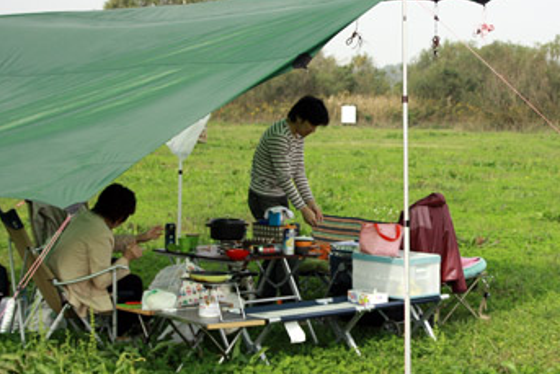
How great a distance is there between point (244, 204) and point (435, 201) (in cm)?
518

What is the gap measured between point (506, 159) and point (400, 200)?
5085 millimetres

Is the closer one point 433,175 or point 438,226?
point 438,226

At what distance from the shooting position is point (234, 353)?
472 centimetres

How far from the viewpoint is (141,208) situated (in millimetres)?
10393

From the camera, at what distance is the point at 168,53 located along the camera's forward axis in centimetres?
521

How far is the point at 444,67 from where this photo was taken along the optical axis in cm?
2715

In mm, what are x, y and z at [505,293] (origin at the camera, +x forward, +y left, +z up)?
(6431, -1676, -791)

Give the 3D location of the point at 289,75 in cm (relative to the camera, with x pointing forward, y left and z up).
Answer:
(2712, -31, 346)

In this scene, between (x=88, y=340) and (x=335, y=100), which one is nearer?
(x=88, y=340)

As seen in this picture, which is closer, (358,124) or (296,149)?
(296,149)

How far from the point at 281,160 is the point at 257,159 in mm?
292

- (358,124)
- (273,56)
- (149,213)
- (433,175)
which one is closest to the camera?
(273,56)

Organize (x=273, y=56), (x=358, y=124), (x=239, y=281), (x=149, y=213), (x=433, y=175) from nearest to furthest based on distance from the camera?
(x=273, y=56)
(x=239, y=281)
(x=149, y=213)
(x=433, y=175)
(x=358, y=124)

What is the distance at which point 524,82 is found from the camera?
80.9 feet

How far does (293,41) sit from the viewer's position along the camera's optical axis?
478cm

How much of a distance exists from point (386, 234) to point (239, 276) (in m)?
0.92

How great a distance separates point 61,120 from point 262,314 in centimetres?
149

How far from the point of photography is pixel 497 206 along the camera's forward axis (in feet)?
34.1

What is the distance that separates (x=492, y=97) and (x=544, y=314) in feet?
64.4

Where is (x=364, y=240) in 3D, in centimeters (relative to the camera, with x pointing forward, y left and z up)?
(537, -52, -33)

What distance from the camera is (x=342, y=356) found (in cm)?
495

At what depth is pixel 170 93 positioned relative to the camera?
4.62 meters
